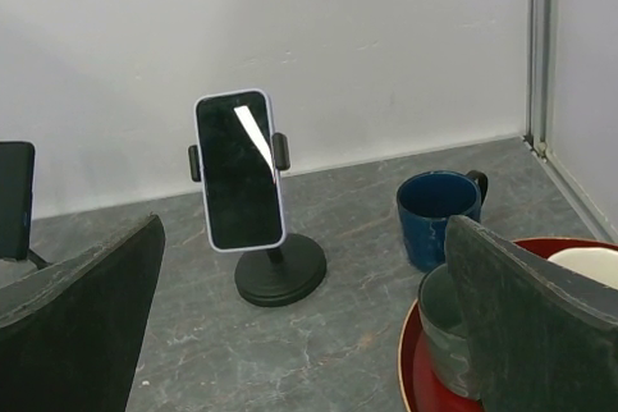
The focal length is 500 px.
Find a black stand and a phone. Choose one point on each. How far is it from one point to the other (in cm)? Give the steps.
Black stand: pixel (275, 277), depth ≈ 58.2 cm
Phone: pixel (232, 120), depth ≈ 46.7 cm
Difference in the image plane ≈ 17.6 cm
Depth difference = 58.2 - 46.7 = 11.5 cm
Total distance = √(difference in the image plane² + depth difference²) = √(17.6² + 11.5²) = 21.0 cm
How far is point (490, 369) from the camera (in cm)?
11.3
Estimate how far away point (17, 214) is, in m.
0.62
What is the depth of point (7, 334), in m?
0.07
